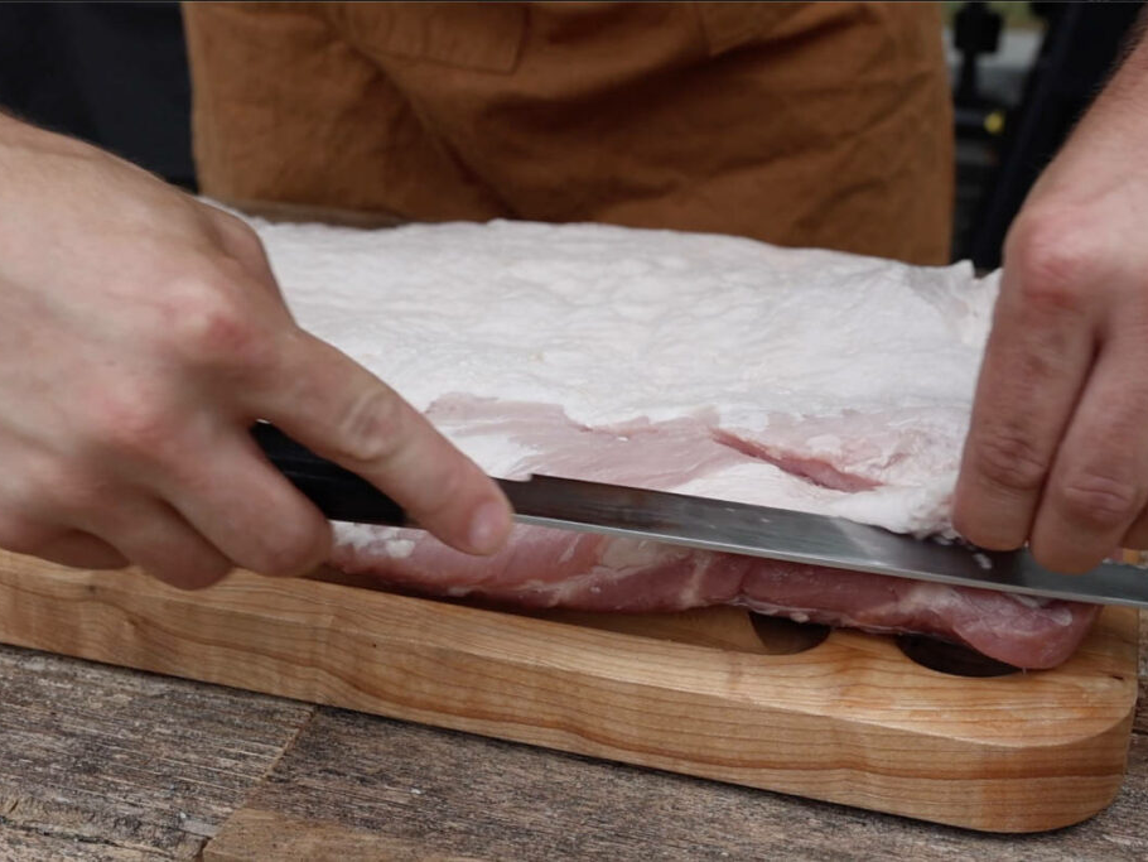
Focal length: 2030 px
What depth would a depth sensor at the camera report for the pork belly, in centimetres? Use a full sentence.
The pork belly is at a depth of 64.0 centimetres.
